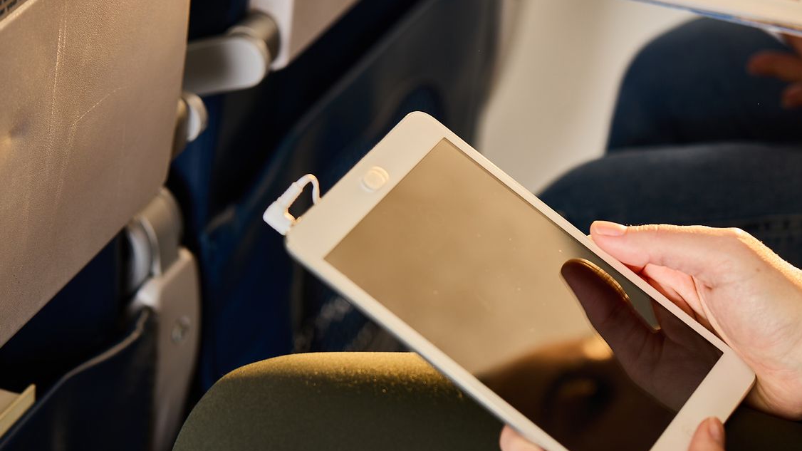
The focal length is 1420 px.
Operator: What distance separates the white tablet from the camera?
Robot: approx. 59.4 centimeters
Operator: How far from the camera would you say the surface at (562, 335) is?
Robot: approx. 59.6 centimeters
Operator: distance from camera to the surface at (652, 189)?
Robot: approx. 80.1 centimeters
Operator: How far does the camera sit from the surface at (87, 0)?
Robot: approx. 53.3 centimeters
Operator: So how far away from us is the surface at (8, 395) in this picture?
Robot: approx. 62.8 centimeters
